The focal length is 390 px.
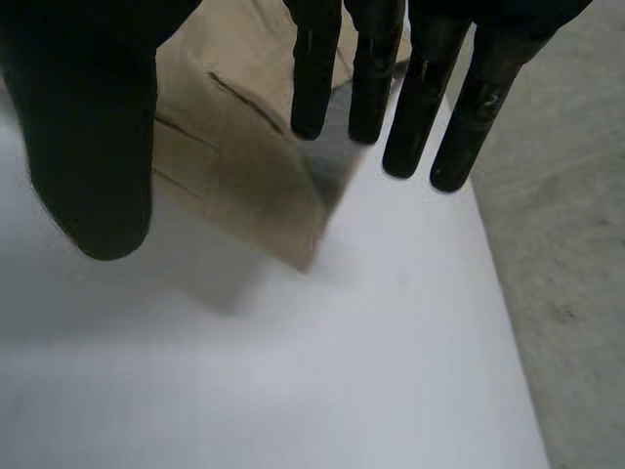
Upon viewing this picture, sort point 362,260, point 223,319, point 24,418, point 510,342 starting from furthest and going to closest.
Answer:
1. point 510,342
2. point 362,260
3. point 223,319
4. point 24,418

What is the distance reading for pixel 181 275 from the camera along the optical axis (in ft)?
0.527

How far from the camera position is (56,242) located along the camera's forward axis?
129 mm

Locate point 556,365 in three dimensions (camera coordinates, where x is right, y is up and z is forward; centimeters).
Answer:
(34.1, -18.6, 52.6)

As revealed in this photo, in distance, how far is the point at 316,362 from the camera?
20.7 cm

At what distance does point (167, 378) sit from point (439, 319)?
28.2cm

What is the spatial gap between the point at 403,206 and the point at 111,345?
0.303 metres

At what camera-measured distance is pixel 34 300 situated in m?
0.119

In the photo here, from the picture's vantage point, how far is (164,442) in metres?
0.135

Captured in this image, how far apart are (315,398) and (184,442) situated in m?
0.077

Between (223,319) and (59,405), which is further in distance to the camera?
(223,319)

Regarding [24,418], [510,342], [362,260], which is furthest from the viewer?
[510,342]

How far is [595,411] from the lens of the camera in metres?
0.489

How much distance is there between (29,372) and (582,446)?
62.0 cm

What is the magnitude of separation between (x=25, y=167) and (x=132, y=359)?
0.246ft

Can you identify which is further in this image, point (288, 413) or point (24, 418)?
point (288, 413)

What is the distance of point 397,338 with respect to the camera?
28.5 centimetres

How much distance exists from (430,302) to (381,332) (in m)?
0.106

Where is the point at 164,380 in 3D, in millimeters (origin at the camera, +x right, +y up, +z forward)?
(-54, -55, 142)

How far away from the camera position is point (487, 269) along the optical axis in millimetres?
565

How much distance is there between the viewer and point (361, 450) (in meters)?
0.212

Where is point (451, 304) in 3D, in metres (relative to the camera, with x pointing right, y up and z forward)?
(0.148, -0.076, 0.399)

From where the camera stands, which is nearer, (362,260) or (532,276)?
(362,260)
